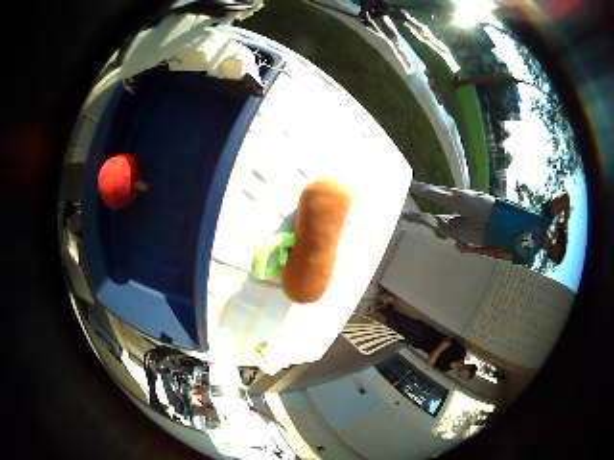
What's the distance between the surface at <330, 219> and the surface at <382, 236>?
(A) 6.5 inches (B) 9.8 inches
Answer: B
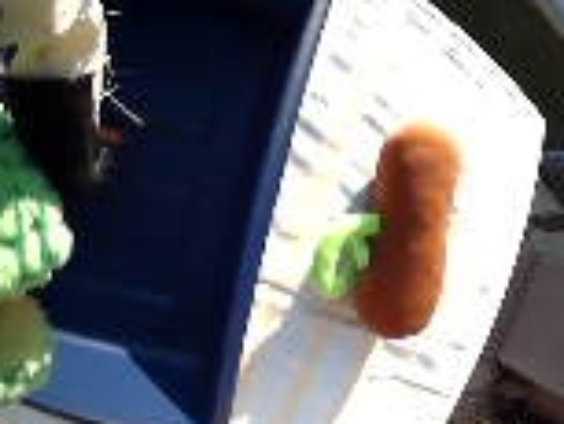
What's the distance between the surface at <256, 245> and the surface at <82, 359>?
(A) 11.5 inches (B) 7.9 inches
Answer: B
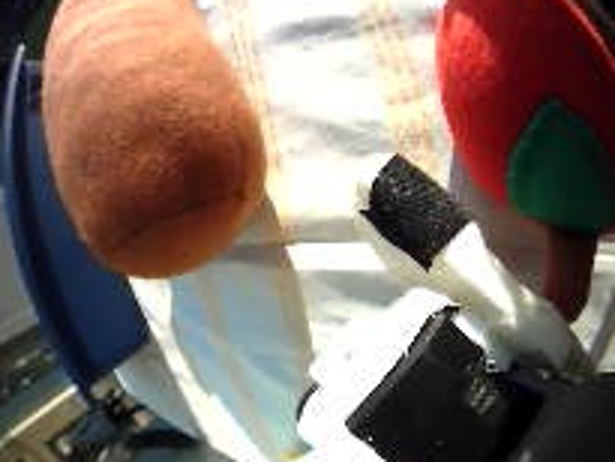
What's the distance between the surface at <85, 163> and the surface at <286, 298>?
(A) 1.7 inches (B) 6.6 inches (C) 2.7 inches (D) 4.2 inches
Answer: D
